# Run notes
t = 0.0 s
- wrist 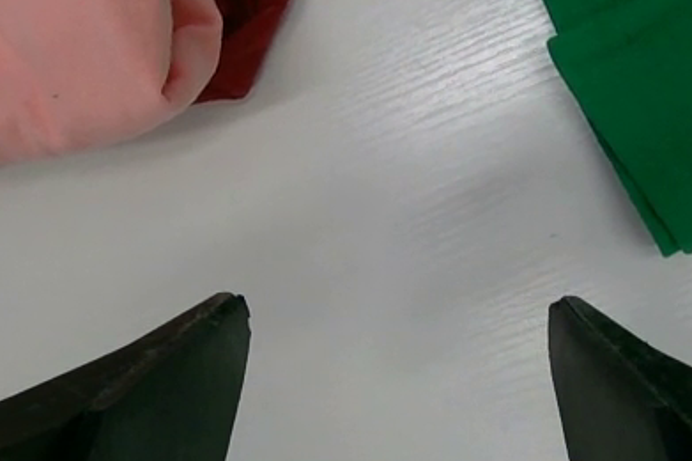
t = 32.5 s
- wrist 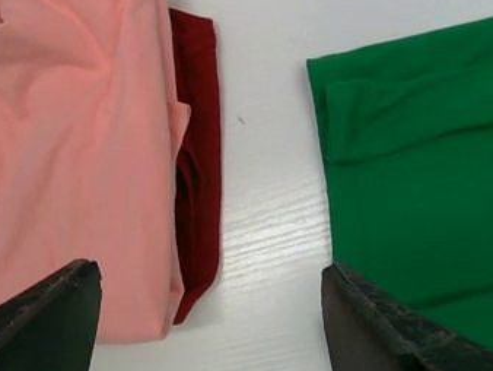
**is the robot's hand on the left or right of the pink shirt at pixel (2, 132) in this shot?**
right

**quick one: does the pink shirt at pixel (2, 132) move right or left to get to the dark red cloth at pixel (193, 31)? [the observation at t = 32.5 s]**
right

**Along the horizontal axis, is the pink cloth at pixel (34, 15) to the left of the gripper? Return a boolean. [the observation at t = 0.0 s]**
true

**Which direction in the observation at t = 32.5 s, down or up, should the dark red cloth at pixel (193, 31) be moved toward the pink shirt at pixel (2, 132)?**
down

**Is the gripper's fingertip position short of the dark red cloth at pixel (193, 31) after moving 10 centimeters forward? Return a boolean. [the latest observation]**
true

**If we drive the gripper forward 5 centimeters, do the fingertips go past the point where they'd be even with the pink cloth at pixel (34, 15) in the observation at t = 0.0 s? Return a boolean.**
false

